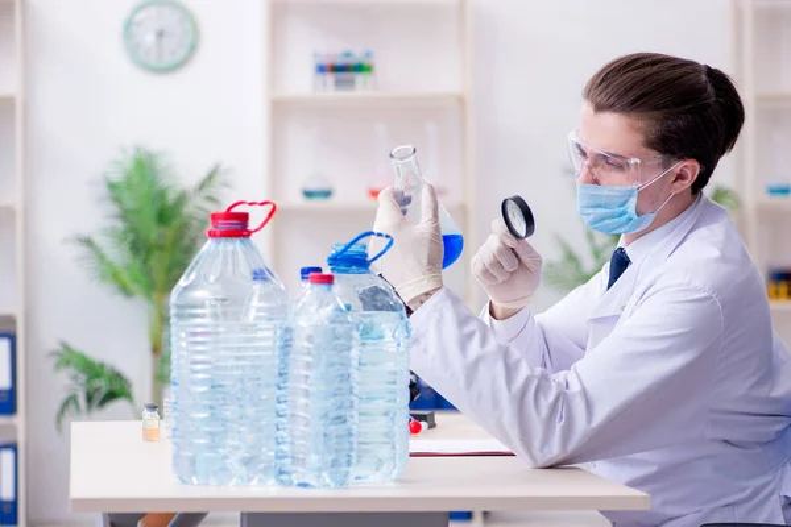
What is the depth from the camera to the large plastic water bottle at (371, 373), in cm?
203.0
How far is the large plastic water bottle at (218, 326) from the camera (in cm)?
197.0
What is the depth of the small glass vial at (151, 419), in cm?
246.0
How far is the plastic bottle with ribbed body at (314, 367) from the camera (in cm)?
195.7
